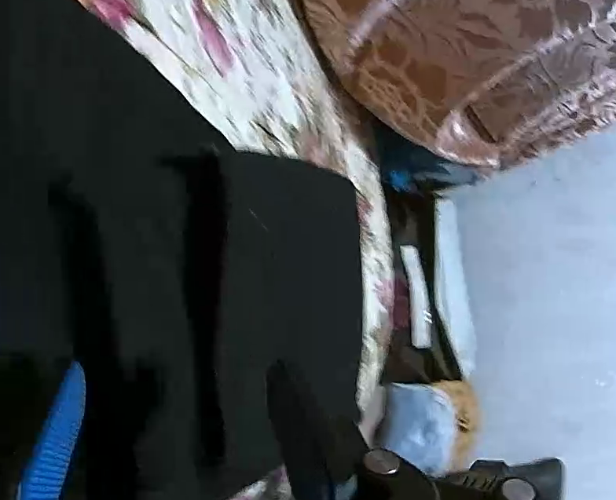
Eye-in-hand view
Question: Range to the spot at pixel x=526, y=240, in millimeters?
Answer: Approximately 1443 millimeters

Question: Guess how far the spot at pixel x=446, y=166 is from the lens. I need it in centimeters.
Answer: Approximately 109.0 centimeters

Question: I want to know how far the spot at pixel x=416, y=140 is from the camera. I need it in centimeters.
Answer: Approximately 76.6 centimeters

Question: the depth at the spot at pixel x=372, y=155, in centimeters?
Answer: Approximately 86.6 centimeters

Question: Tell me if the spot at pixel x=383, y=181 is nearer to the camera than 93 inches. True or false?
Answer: True

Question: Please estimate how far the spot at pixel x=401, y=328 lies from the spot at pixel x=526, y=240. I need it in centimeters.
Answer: Approximately 71.3 centimeters

